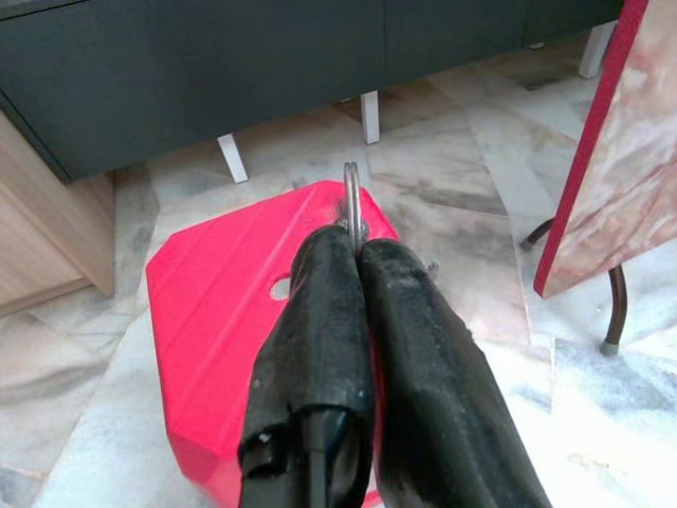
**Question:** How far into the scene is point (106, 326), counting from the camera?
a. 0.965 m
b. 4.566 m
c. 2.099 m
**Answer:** a. 0.965 m

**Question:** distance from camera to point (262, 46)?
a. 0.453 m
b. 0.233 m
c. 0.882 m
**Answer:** c. 0.882 m

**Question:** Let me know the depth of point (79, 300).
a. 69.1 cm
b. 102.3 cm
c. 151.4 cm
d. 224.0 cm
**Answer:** b. 102.3 cm

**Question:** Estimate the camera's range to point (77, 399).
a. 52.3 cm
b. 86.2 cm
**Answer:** b. 86.2 cm

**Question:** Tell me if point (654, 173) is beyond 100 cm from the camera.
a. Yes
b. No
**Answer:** b. No

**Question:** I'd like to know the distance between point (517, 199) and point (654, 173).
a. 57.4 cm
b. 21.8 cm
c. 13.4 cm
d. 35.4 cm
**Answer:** a. 57.4 cm

